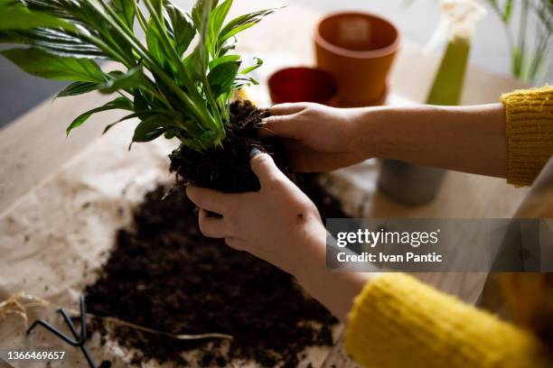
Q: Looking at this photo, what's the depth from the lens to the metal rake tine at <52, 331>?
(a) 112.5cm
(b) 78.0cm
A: (b)
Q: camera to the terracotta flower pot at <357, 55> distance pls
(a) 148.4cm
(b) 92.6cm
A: (b)
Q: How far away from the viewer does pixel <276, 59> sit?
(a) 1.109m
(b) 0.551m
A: (a)
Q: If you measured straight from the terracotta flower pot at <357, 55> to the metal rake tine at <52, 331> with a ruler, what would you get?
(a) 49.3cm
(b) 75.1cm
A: (a)
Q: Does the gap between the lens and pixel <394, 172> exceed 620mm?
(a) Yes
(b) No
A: (a)
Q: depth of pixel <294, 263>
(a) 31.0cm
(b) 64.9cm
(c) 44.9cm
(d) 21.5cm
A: (b)
